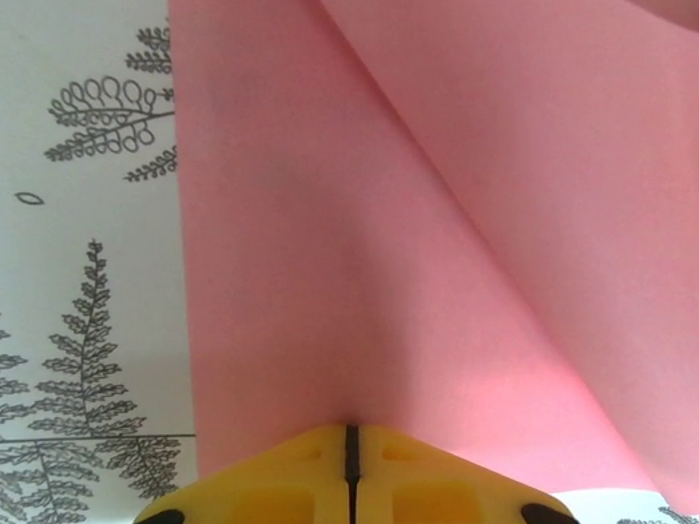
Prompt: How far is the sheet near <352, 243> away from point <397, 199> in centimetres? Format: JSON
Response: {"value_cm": 1.0}

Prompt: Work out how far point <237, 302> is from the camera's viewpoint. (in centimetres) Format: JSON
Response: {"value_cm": 8.1}

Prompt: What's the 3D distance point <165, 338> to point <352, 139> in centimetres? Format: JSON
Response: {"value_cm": 4.2}

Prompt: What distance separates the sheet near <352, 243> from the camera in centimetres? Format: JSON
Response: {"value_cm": 8.1}

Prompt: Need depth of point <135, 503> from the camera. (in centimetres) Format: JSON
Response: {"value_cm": 8.9}

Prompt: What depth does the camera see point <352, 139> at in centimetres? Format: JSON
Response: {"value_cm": 7.6}

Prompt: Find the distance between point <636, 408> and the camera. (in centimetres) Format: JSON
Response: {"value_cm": 10.1}

